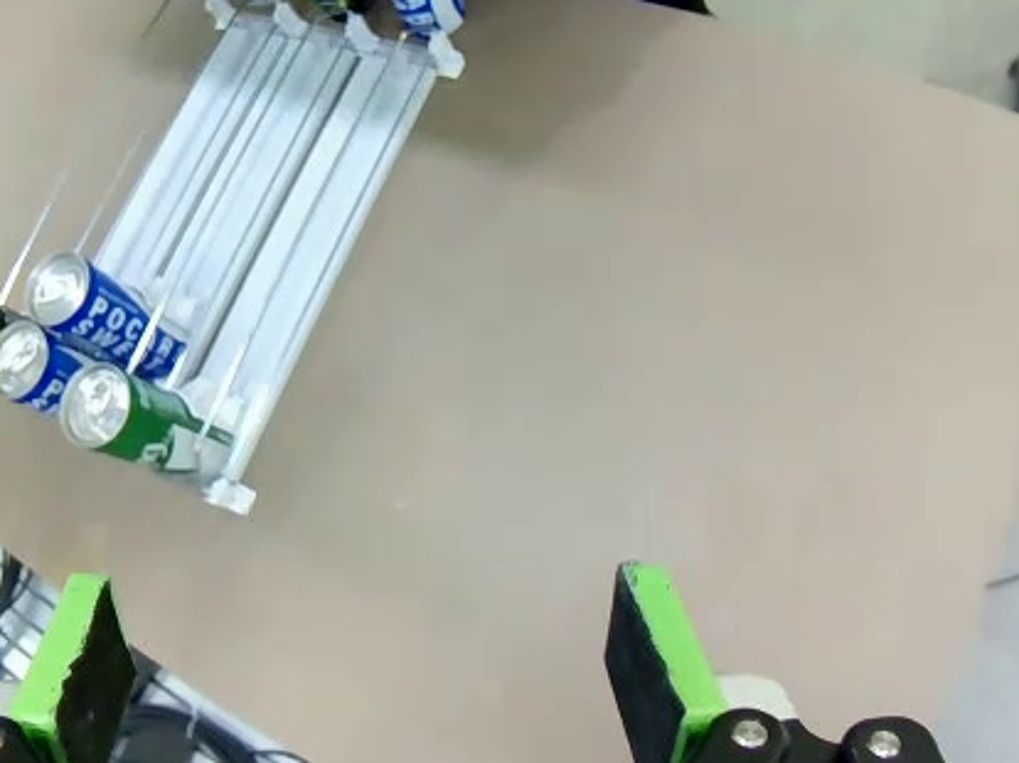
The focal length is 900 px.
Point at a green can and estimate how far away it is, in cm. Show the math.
Location: (116, 414)
Edges: (123, 456), (143, 383)
Size in the image = √((143 - 123)² + (456 - 383)²) = 76 px
Physical size ≈ 4.6 cm
Distance = focal length × physical size / size in the image = 900 × 4.6 / 76 = 54.5 cm
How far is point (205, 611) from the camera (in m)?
0.597
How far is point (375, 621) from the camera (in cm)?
55.6
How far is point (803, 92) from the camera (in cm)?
57.5
